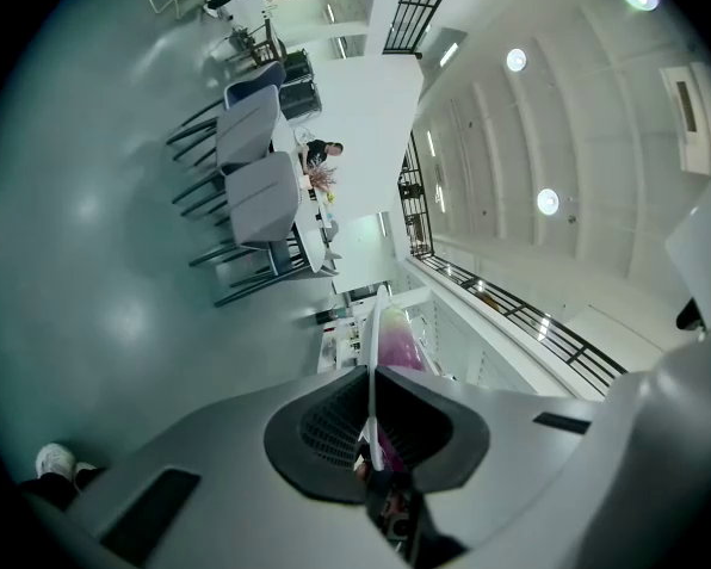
Question: Please tell me whether point (301, 358) or point (434, 185) is farther from the camera.
Answer: My answer is point (434, 185).

Question: Please tell me whether point (242, 339) or point (438, 122) is farther from the camera.
Answer: My answer is point (438, 122).

Question: Please tell me whether point (370, 210) or point (372, 228) is farther from the camera.
Answer: My answer is point (372, 228).

Question: Estimate how far from the lens point (415, 323) is. In feet, please.
Answer: Roughly 9.7 feet from the viewpoint.

